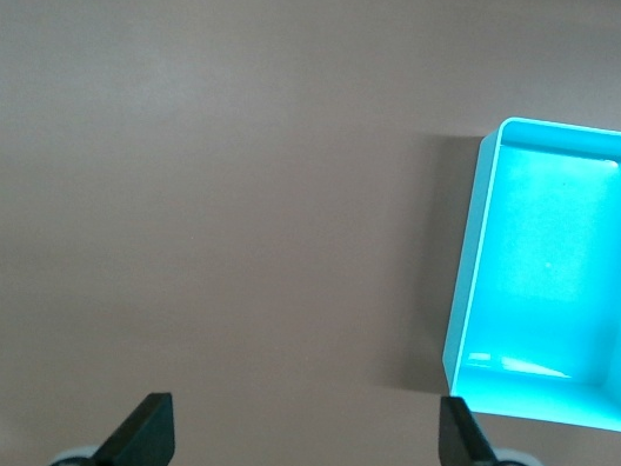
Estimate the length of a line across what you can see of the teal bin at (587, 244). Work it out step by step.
Physical size ≈ 32.1 cm
Edge pixels: (555, 420), (606, 130)
Size in pixels = √((606 - 555)² + (420 - 130)²) = 294 px
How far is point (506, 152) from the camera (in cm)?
56.6
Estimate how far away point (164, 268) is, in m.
0.60
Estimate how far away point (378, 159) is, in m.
0.57
